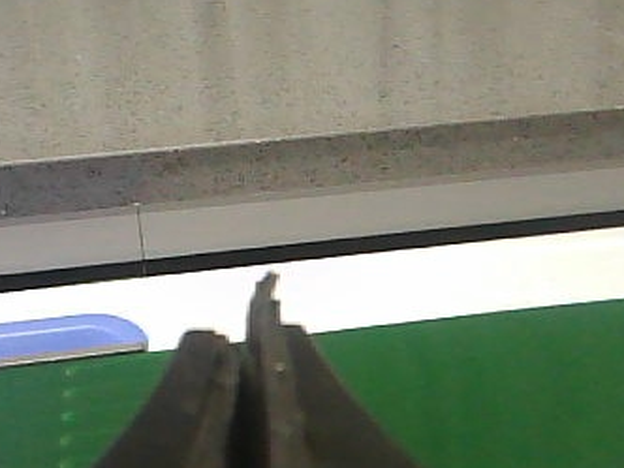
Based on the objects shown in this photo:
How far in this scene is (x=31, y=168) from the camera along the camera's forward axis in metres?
0.565

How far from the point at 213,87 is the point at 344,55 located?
11.7 centimetres

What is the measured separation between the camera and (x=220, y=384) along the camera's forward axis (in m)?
0.103

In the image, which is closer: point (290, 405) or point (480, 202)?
point (290, 405)

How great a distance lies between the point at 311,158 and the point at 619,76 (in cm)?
23.2

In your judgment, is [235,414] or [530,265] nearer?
[235,414]

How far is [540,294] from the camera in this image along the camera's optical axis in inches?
23.62

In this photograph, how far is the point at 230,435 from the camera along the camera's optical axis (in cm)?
10.2

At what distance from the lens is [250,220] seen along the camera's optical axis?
0.617 m

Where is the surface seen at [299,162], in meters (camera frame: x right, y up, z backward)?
(-0.008, 0.046, -0.597)

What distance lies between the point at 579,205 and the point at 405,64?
0.163 m

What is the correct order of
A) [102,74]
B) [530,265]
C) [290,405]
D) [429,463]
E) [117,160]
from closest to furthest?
[290,405] → [429,463] → [117,160] → [530,265] → [102,74]

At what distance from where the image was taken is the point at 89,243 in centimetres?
60.5

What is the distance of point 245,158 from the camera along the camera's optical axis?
23.18 inches

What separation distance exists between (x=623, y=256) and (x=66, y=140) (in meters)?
0.376

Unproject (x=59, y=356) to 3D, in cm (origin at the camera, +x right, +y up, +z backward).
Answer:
(-12.0, -5.8, -43.5)

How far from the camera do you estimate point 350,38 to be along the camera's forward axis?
2.491ft

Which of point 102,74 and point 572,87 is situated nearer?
point 572,87

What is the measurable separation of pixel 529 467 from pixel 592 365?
7.2 centimetres

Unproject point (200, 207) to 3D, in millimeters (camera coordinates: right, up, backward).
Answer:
(-74, 17, -604)

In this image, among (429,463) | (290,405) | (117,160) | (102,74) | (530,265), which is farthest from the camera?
(102,74)

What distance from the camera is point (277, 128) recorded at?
60.2cm

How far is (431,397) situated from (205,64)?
389mm
